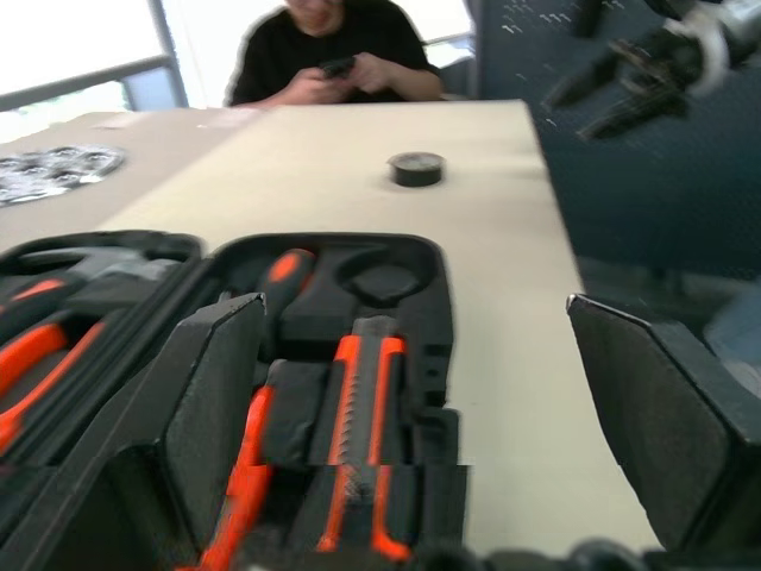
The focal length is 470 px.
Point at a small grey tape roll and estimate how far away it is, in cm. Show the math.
Position in the image: (413, 169)
Edge pixels: (392, 170), (442, 170)
Size in pixels = 442 - 392 = 50 px
Actual size ~ 4.5 cm
Distance = focal length * actual size / size in pixels = 470 * 4.5 / 50 = 42.3 cm
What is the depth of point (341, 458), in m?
0.152
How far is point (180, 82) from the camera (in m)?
1.242
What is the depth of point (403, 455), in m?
0.159
